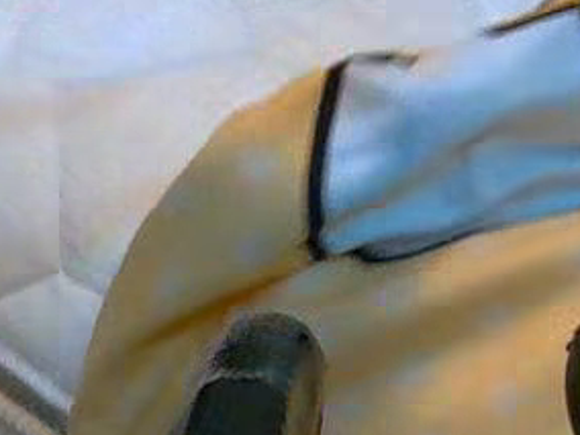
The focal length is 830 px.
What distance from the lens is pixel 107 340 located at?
0.282 m

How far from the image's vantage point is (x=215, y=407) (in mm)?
76

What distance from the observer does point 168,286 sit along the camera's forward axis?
0.881 ft

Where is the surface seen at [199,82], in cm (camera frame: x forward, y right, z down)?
(38.5, -4.1, -5.9)

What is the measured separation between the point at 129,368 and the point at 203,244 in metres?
0.052

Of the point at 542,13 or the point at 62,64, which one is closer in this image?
the point at 542,13

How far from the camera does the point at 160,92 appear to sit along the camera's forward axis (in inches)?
15.09

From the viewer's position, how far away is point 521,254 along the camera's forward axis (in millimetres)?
241

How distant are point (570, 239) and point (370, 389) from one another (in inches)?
2.93

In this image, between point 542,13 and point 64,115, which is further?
point 64,115

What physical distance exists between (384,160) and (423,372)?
0.212 ft

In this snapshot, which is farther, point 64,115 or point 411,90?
point 64,115

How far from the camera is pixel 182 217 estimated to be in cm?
26.7

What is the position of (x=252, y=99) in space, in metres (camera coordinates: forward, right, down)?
(0.368, -0.017, -0.050)

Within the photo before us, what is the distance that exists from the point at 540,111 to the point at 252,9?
0.708 ft

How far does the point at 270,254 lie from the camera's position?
256mm

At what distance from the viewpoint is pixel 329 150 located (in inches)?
10.00

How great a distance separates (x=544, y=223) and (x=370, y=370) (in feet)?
0.229

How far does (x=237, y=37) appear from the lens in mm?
409

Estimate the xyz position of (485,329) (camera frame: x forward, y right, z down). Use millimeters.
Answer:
(234, 56, 33)

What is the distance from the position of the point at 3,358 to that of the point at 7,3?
0.200 metres
